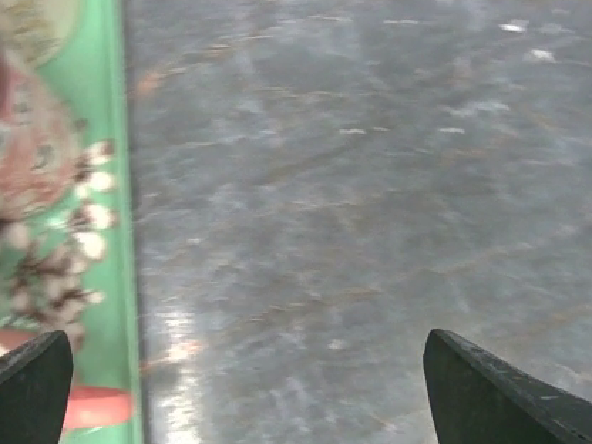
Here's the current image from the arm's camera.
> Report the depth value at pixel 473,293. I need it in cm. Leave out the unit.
38
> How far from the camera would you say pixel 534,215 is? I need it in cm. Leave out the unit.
39
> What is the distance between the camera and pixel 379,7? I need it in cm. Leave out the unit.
40
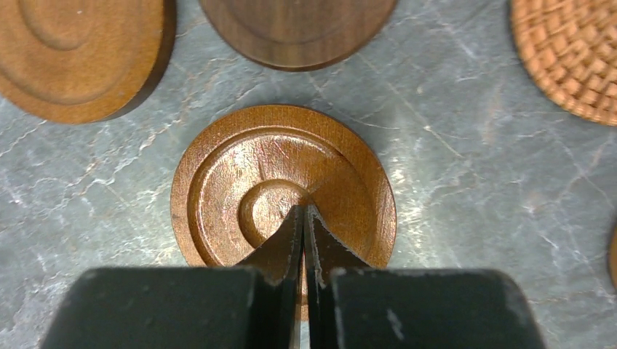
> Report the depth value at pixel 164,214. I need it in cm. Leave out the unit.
17
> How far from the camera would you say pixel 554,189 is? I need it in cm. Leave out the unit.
14
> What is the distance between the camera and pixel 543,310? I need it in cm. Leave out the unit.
15
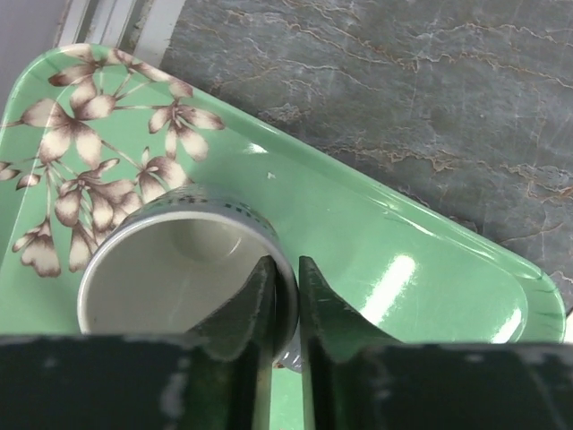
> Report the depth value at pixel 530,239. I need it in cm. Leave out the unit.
21
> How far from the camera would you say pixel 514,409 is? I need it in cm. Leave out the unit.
3
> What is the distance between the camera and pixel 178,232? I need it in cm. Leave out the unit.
17
